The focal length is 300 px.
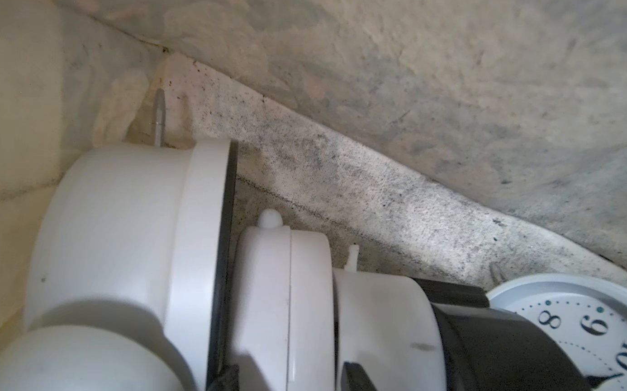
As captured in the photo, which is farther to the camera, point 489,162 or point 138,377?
point 489,162

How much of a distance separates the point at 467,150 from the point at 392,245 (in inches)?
3.59

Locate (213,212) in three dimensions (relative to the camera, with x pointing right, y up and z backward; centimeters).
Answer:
(-3.0, -0.5, -8.7)

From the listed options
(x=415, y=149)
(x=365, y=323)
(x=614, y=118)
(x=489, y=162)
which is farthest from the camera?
(x=415, y=149)

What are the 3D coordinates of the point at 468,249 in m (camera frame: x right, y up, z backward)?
(0.099, -0.033, -0.204)

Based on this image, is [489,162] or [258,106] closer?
[489,162]

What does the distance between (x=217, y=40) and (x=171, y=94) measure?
66 mm

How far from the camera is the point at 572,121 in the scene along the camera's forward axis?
0.088 m

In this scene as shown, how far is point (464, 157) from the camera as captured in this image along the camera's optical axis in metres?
0.134

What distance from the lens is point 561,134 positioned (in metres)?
0.095

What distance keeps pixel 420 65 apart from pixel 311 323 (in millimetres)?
80

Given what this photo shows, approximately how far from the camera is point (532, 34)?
6.7cm

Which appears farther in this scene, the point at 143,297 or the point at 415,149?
the point at 415,149

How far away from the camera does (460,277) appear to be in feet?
0.679

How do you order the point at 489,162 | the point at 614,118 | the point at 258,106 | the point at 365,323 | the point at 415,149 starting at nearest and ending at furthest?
the point at 614,118
the point at 365,323
the point at 489,162
the point at 415,149
the point at 258,106

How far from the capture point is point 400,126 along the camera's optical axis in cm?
13.3

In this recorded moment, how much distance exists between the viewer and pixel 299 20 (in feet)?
0.317

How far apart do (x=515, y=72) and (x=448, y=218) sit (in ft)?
0.438

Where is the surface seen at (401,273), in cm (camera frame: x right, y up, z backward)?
(5.8, -4.9, -20.7)

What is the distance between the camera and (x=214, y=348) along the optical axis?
0.082 meters

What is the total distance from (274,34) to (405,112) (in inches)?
2.20

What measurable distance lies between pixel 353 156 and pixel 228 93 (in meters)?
0.084

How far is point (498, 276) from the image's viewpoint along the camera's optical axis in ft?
0.656
